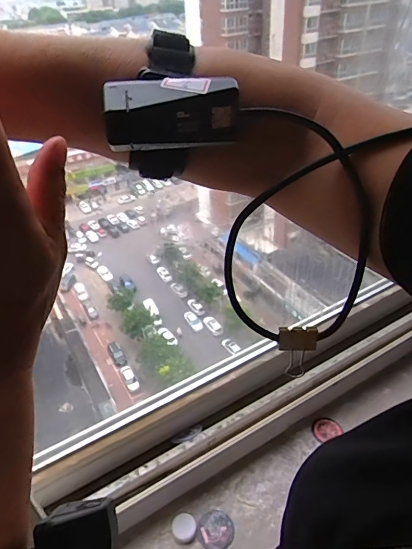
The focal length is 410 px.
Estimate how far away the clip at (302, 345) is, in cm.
27.2
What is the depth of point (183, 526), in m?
0.50
